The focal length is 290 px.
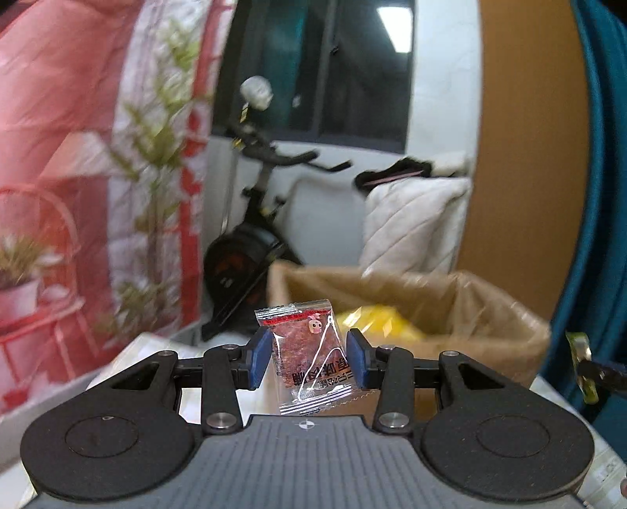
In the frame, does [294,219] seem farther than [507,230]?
Yes

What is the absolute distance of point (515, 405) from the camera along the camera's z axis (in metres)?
0.05

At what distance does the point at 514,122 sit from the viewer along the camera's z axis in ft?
1.86

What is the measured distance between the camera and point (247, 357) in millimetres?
101

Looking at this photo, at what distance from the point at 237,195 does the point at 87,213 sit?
0.97m

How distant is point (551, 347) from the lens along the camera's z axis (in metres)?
0.56

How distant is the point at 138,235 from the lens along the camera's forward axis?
841mm

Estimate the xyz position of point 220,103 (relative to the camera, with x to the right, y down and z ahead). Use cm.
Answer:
(-54.8, -94.0, 157.4)

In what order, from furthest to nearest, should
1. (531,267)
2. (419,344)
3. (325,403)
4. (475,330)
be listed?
(531,267)
(475,330)
(419,344)
(325,403)

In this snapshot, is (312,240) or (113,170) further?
(312,240)

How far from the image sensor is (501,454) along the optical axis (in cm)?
3.9

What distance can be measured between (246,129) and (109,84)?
70.4 cm

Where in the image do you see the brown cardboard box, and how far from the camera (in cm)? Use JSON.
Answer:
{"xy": [489, 313], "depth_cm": 36.0}

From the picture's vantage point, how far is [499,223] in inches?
25.11

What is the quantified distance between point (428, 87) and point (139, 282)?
150.9cm

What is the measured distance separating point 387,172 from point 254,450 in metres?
1.07

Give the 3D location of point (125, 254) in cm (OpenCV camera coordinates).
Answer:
(-58.8, -0.7, 80.9)

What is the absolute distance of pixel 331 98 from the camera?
1.52 meters
